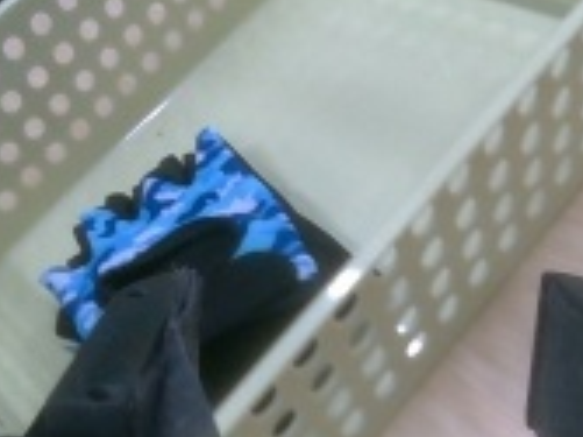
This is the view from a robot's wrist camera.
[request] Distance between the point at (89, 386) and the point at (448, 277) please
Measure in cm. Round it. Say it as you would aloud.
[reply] Fifteen centimetres
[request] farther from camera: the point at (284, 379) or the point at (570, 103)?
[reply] The point at (570, 103)
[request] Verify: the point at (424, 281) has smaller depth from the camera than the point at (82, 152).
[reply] Yes
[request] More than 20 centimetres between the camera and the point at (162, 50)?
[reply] Yes
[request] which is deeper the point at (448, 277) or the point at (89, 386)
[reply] The point at (448, 277)
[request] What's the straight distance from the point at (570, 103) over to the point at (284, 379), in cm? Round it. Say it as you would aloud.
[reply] Twelve centimetres
